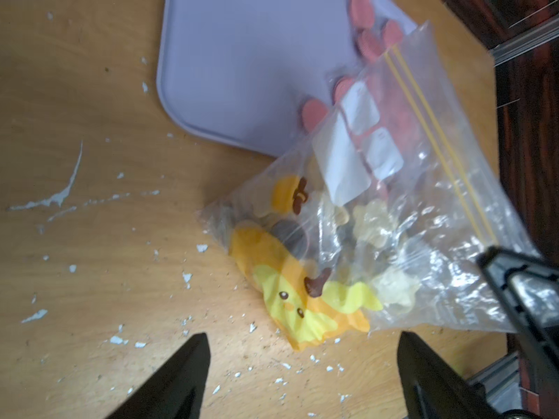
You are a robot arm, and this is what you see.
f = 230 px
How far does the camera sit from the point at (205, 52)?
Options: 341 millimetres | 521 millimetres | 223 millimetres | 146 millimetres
223 millimetres
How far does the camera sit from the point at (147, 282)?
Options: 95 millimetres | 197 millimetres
197 millimetres
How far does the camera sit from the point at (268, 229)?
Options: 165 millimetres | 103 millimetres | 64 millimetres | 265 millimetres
165 millimetres
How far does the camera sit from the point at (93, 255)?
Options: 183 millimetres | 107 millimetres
183 millimetres
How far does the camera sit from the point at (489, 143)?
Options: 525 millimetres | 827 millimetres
525 millimetres
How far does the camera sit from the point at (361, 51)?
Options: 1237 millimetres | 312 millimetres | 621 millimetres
312 millimetres
